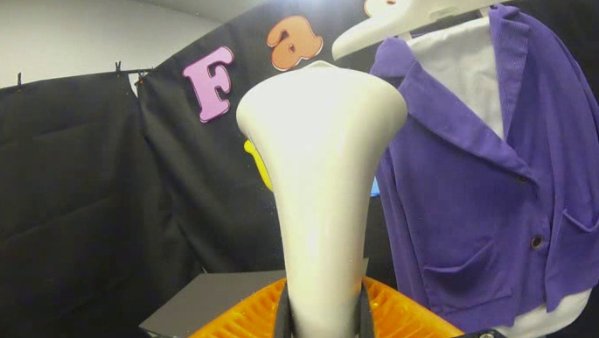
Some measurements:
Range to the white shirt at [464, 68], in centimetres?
around 33.8 centimetres
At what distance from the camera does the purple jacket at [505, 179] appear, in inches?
around 12.8 inches
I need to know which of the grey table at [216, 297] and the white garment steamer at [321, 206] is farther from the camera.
the grey table
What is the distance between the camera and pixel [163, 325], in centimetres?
around 51.2 centimetres
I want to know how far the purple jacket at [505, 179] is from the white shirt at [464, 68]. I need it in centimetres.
around 19.1 centimetres
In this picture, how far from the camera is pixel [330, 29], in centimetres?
around 93.6 centimetres
